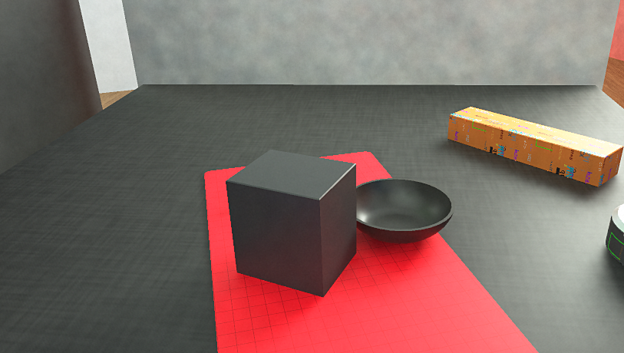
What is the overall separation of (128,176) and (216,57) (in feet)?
1.342

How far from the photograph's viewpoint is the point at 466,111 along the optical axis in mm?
694

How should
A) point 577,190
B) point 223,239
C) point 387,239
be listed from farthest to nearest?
point 577,190 > point 223,239 > point 387,239

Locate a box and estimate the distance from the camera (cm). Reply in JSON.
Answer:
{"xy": [537, 145], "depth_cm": 60.1}

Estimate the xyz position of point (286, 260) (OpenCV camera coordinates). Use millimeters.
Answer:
(-20, 66, 412)

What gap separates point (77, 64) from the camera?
38.99 inches

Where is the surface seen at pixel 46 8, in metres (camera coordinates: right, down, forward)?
(-0.456, -0.288, 0.899)

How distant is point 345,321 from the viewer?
385mm

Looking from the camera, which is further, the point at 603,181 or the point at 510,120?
the point at 510,120

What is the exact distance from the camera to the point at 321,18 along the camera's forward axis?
36.07 inches

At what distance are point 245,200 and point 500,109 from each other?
537mm

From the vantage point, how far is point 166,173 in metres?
0.639

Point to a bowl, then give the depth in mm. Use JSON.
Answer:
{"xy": [401, 209], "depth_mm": 520}

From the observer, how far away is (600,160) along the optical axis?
1.802ft

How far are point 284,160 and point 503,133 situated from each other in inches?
12.70

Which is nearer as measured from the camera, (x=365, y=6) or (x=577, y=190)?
(x=577, y=190)

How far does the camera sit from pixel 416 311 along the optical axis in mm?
391

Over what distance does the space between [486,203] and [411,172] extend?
0.104 m

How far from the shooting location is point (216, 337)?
0.379 m
